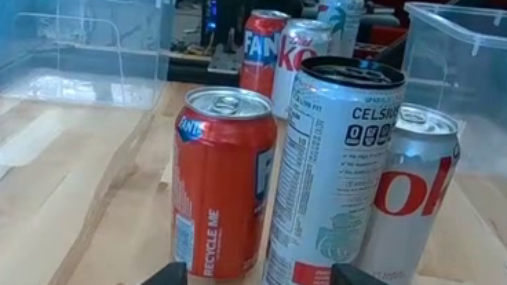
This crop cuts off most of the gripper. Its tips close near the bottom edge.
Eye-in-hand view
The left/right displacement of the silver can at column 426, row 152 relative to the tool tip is 11.0 centimeters to the right.
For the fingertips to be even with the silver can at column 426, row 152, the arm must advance 15.8 centimeters.
